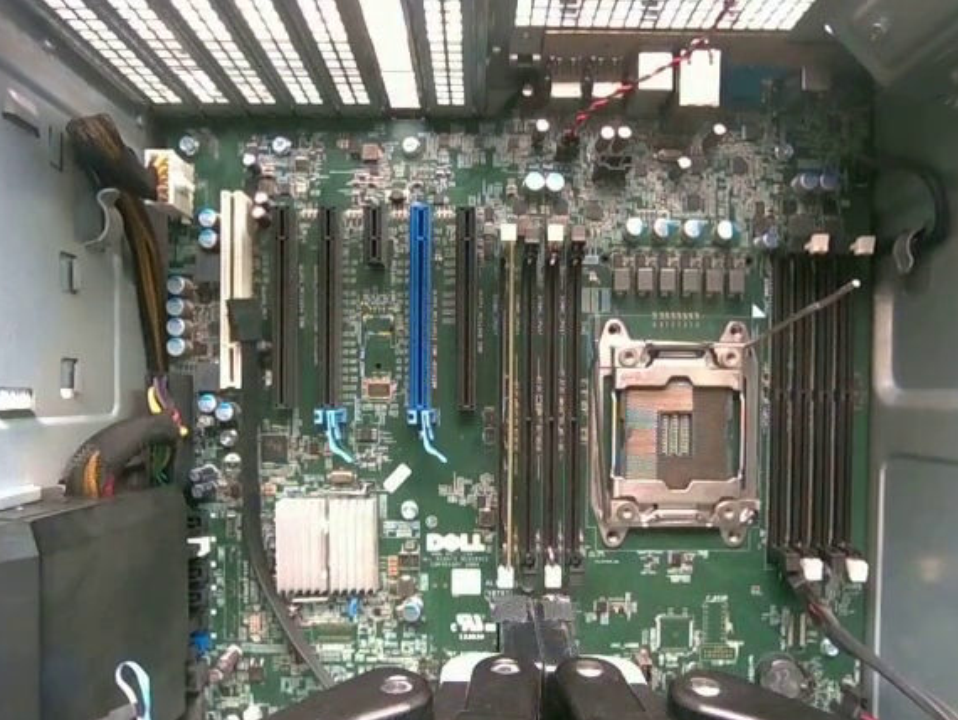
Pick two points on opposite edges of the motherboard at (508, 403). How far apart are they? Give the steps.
Physical size ≈ 30.3 cm
Edge pixels: (199, 418), (866, 387)
Size in pixels = √((866 − 199)² + (418 − 387)²) = 668 px
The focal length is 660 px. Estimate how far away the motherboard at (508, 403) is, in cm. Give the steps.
Distance from the camera = focal length × physical size ÷ size in pixels = 660 × 30.3 ÷ 668 = 29.9 cm
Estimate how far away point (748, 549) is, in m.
0.305
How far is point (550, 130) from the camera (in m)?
0.300
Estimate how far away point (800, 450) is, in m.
0.301
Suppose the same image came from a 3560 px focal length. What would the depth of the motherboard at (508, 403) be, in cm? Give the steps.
Distance from the camera = focal length × physical size ÷ size in pixels = 3560 × 30.3 ÷ 668 = 161.5 cm
